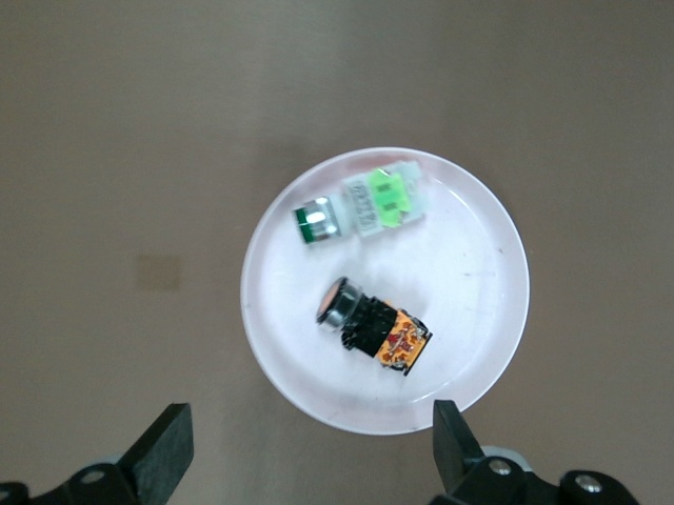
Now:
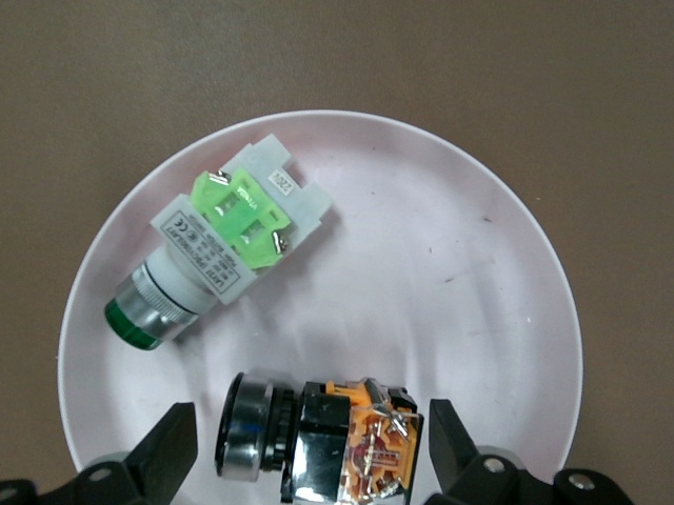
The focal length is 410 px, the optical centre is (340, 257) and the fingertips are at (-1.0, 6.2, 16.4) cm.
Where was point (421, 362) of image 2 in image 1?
[434, 312]
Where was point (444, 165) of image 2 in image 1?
[492, 213]
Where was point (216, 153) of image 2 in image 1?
[378, 158]
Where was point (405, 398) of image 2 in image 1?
[423, 324]
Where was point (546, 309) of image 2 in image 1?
[510, 311]
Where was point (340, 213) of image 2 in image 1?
[426, 215]
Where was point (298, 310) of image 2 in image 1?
[381, 257]
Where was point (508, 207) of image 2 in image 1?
[514, 248]
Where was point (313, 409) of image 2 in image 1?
[379, 308]
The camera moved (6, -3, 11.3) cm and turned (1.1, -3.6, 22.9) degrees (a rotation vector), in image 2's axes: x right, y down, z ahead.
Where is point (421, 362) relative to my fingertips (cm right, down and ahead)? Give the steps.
Same point in image 1: (434, 312)
Lens distortion: small
Corrected for the turn = (434, 312) rotated by (-1.1, 3.6, -22.9) degrees = (477, 274)
Parallax in y = 274 - 362 = -88 px
Pixels from centre = 274 - 257 = 17 px
Depth = (focal length · move down - pixels from centre · move ahead) / parallax = (410 · (-3) - 17 · 11.3) / (-88) = (-1230 - 192.1) / (-88) = -1422.1 / (-88) = 16.2 cm
Right of the camera = (x - centre x) · depth / focal length = (421 - 340) · 16.2 / 410 = 3.2 cm
Down from the camera = (y - centre y) · depth / focal length = (362 - 257) · 16.2 / 410 = 4.1 cm
Offset = (right, down, depth) - fingertips = (3.2, 4.1, 16.2) - (-1.0, 6.2, 16.4) = (4.2, -2.1, -0.2) cm
Between the fingers? no
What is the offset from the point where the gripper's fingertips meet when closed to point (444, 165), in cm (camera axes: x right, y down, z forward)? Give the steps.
Same point in image 1: (492, 213)
Lens distortion: small
Corrected for the turn = (492, 213) rotated by (-1.1, 3.6, -22.9) degrees = (492, 158)
Parallax in x = 492 - 444 = 48 px
Pixels from centre = 492 - 340 = 152 px
Depth = (focal length · move right - pixels from centre · move ahead) / parallax = (410 · 6 - 152 · 11.3) / 48 = (2460 - 1717.6) / 48 = 742.4 / 48 = 15.5 cm
Right of the camera = (x - centre x) · depth / focal length = (444 - 340) · 15.5 / 410 = 3.9 cm
Down from the camera = (y - centre y) · depth / focal length = (165 - 257) · 15.5 / 410 = -3.5 cm
Offset = (right, down, depth) - fingertips = (3.9, -3.5, 15.5) - (-1.0, 6.2, 16.4) = (4.9, -9.7, -0.9) cm
Between the fingers? no
